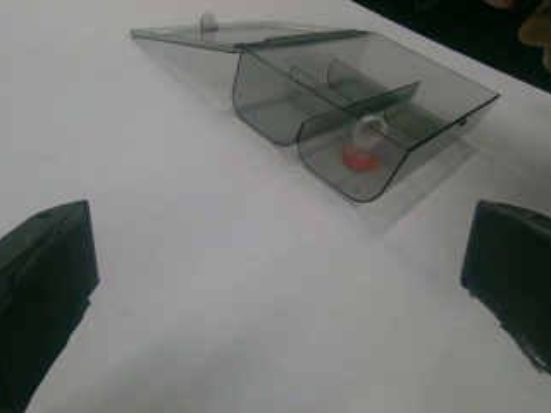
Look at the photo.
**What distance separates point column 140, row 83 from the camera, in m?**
0.257

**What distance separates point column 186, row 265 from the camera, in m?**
0.156

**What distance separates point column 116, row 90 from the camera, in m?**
0.242

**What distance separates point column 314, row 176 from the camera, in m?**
0.235

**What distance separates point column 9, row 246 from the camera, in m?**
0.063

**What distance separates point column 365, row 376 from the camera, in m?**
0.146

